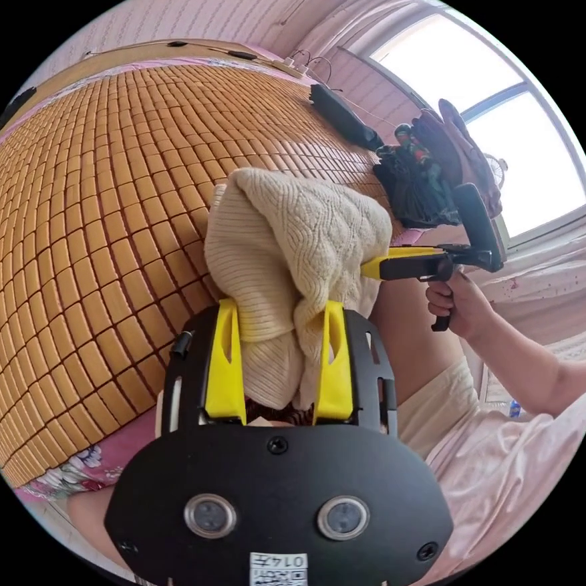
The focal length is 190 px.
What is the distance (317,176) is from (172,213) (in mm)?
262

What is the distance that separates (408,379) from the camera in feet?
0.80

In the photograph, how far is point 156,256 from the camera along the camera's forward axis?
140 mm

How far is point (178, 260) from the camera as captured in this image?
0.497 feet

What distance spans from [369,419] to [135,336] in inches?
6.60

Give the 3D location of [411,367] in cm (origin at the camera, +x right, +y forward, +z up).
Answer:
(19.1, 25.4, -11.8)

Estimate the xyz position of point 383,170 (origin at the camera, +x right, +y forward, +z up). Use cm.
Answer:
(26.6, 44.9, 35.9)

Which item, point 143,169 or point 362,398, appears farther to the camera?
point 143,169

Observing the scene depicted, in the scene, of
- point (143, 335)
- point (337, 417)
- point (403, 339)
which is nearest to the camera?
point (337, 417)

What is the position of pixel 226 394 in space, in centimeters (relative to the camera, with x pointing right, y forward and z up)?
(-2.5, 6.3, -3.9)

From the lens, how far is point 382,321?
35.2 centimetres

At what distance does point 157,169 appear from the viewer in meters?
0.16

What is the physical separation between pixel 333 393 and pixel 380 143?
2.416 feet

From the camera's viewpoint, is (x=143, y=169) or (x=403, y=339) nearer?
(x=143, y=169)

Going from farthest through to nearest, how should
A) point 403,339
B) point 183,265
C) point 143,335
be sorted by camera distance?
point 403,339, point 183,265, point 143,335

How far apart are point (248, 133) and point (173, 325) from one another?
31.0cm

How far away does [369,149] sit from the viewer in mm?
520

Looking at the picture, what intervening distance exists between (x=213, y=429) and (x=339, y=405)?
0.04 metres

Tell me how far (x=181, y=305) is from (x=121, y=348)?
0.07 m

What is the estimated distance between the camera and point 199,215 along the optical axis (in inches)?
6.73

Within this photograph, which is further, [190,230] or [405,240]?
[405,240]

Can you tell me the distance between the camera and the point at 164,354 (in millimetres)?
127

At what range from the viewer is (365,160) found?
476 mm
